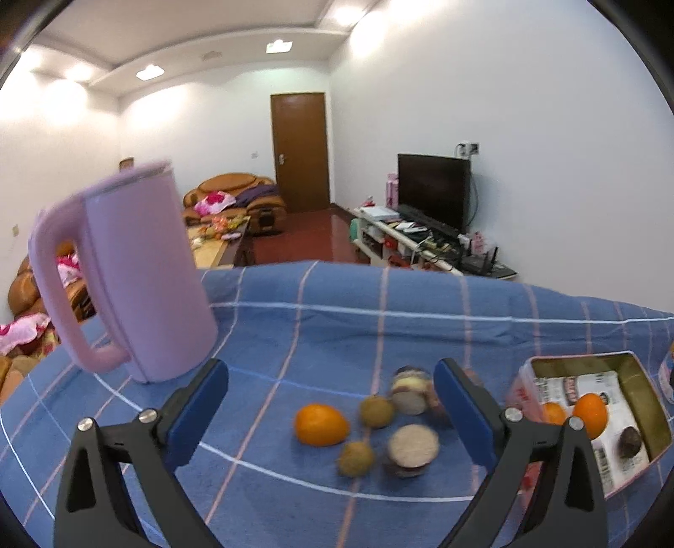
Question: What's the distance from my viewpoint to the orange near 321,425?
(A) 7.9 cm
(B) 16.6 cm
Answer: B

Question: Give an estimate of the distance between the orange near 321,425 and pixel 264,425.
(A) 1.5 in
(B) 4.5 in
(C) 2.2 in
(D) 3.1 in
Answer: C

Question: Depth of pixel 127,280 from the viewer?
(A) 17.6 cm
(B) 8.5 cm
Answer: A

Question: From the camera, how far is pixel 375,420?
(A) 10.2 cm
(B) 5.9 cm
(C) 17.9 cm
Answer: C

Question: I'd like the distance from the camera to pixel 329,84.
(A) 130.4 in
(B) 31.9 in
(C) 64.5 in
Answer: A

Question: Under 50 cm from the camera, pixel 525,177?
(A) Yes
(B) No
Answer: B

